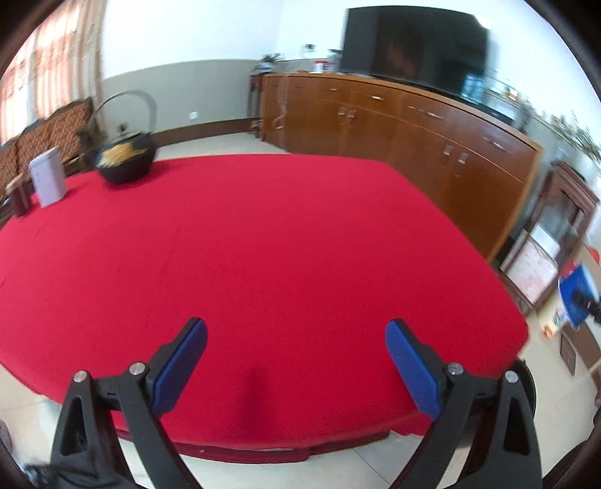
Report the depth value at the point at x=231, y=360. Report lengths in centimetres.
About 14.8 centimetres.
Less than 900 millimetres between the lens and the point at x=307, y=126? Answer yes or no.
No.
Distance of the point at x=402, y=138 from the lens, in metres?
Looks like 1.045 metres.
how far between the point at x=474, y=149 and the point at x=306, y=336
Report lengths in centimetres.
~115.7 centimetres
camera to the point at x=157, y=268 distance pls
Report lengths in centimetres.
Maybe 20.5 centimetres.
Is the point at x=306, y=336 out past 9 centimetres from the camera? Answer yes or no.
Yes.
